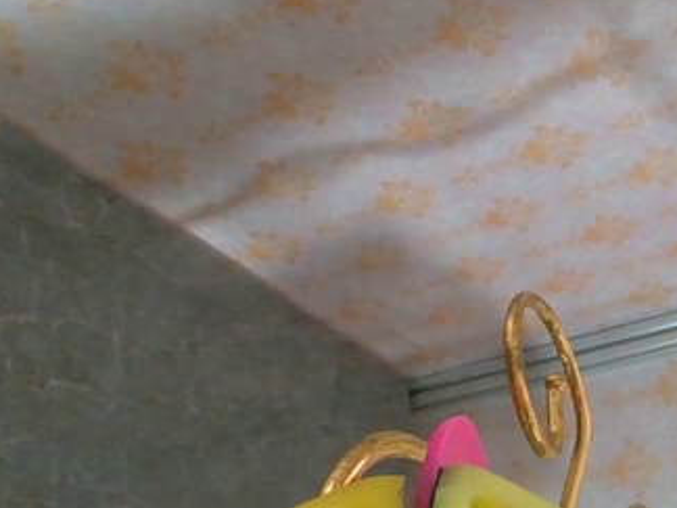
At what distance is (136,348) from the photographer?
0.581m

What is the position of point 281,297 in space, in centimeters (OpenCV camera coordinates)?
(-5.0, 3.9, 75.4)

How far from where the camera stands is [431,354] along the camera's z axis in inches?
36.08

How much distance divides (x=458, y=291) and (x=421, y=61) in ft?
1.067

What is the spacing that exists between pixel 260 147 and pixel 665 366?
51.3cm

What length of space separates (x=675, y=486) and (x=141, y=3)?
662 mm

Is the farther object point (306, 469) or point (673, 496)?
point (673, 496)

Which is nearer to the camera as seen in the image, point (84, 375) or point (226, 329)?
point (84, 375)

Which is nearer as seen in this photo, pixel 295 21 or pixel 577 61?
pixel 295 21

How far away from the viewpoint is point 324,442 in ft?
2.460

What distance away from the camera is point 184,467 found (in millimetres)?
590

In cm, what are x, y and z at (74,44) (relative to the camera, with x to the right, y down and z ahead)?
(-15.4, -12.3, 49.0)

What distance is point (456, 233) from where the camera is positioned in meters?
0.690

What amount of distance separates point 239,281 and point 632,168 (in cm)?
33.4

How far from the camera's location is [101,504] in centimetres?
51.9

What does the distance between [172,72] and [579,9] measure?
25.0 centimetres

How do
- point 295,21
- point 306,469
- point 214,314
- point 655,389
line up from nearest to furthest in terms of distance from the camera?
point 295,21, point 214,314, point 306,469, point 655,389

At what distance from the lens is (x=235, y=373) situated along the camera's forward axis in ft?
2.192

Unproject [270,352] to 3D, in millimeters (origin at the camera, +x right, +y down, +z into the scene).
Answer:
(-56, 83, 717)

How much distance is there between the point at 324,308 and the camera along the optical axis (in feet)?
2.632

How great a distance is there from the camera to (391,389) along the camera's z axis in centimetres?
89.6

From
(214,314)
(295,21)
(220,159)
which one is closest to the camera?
(295,21)

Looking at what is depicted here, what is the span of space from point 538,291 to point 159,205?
369 mm
